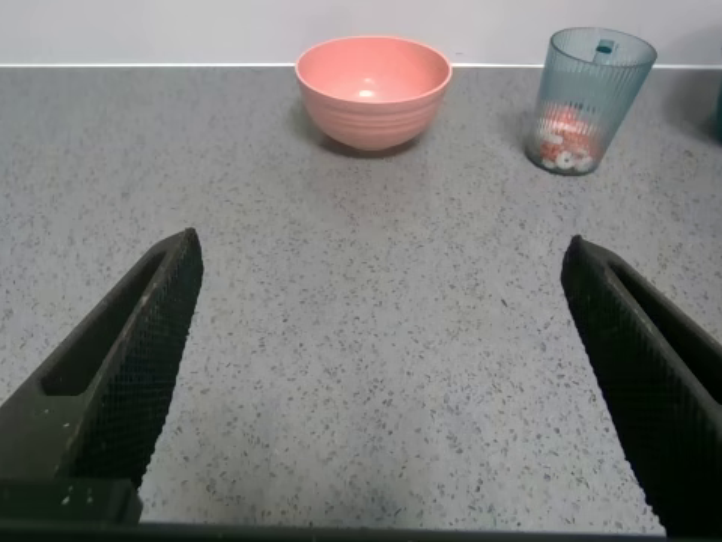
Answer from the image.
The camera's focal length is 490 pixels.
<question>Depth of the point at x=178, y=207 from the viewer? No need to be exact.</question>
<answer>418 mm</answer>
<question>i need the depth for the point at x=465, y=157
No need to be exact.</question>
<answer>485 mm</answer>
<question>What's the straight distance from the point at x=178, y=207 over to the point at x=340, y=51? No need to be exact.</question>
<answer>235 mm</answer>
